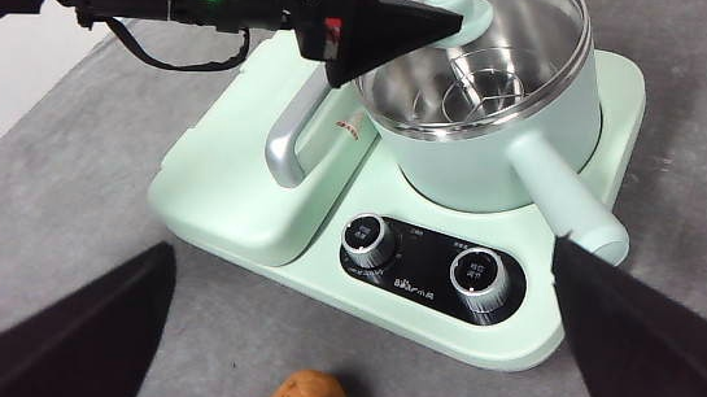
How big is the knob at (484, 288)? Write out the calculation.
Real size ≈ 3.7 cm
Edges: (466, 251), (495, 309)
Apparent size = √((495 − 466)² + (309 − 251)²) = 65 px
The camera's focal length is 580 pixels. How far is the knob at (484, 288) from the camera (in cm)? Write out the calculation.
Distance from the camera = focal length × real size ÷ apparent size = 580 × 3.7 ÷ 65 = 33.0 cm
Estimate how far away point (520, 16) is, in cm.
40.5
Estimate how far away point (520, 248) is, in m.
0.371
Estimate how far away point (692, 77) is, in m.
0.477
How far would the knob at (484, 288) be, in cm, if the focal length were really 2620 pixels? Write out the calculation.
Distance from the camera = focal length × real size ÷ apparent size = 2620 × 3.7 ÷ 65 = 149.1 cm
